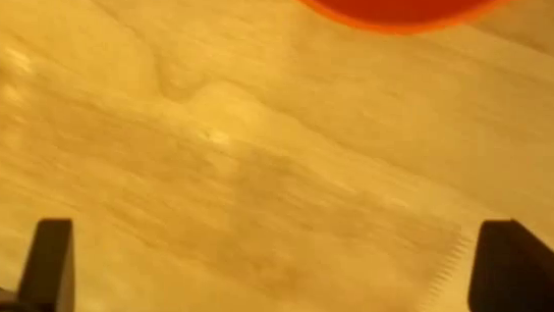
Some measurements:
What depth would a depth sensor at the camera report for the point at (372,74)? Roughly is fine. Approx. 30 centimetres.
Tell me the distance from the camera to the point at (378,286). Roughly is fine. Approx. 35 centimetres.
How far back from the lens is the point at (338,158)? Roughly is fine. Approx. 33 centimetres.
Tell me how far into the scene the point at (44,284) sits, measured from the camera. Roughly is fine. Approx. 12 centimetres.
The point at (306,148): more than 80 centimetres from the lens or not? No.
